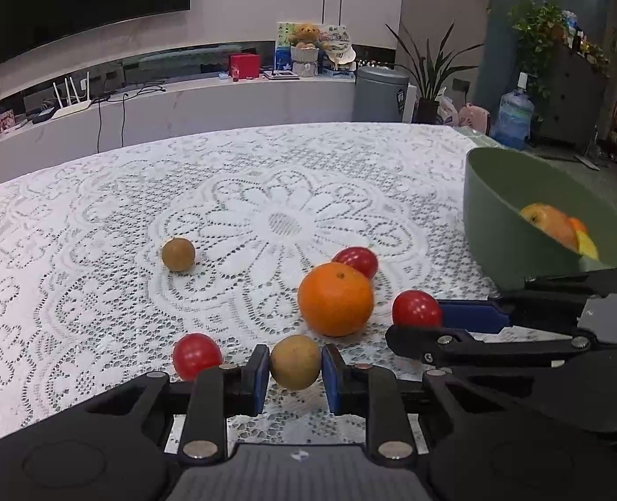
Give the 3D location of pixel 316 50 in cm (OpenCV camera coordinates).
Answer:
(4.8, -105.0, 151.9)

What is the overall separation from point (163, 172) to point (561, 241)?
0.417 meters

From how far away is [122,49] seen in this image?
1240mm

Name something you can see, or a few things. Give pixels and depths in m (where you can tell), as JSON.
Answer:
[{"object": "small brown fruit", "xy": [295, 362], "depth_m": 0.141}, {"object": "red tomato", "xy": [196, 355], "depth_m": 0.164}, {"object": "white lace tablecloth", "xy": [75, 288]}]

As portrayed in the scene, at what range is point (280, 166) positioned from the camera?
405 mm

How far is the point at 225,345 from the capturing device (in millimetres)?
198

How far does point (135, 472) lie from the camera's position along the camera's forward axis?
0.045 meters

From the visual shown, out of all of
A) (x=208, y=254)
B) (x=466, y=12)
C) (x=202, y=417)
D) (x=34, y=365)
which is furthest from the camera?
(x=466, y=12)

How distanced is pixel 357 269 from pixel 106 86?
1.741 m

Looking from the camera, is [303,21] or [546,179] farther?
[303,21]

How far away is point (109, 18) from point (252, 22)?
0.725 metres

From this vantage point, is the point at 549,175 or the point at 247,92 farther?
the point at 247,92

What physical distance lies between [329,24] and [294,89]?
0.522 meters

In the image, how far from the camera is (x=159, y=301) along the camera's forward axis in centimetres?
22.2

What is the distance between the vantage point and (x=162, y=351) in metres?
0.189

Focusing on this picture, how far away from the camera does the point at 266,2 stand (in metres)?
1.359

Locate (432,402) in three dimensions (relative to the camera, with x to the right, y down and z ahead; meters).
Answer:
(0.036, 0.043, 0.083)

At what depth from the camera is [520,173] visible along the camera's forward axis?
314 mm
